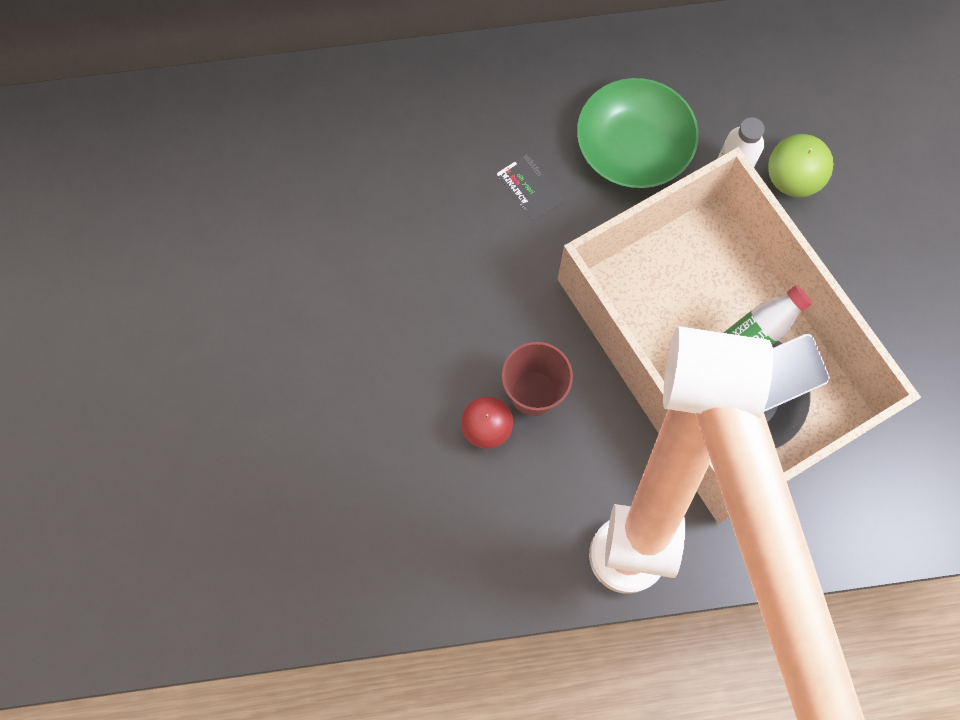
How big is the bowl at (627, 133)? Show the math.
Physical span ≈ 16.3 cm
Endpoints: (577, 133), (697, 133)
Span in pixels = 697 − 577 = 120 px
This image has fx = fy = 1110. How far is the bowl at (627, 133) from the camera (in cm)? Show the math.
Distance = focal length × physical span / span in pixels = 1110 × 16.3 / 120 = 150.8 cm
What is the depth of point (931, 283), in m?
1.49
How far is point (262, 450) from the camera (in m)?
1.42
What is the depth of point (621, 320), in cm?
134.5
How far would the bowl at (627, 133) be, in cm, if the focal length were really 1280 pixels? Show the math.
Distance = focal length × physical span / span in pixels = 1280 × 16.3 / 120 = 173.9 cm
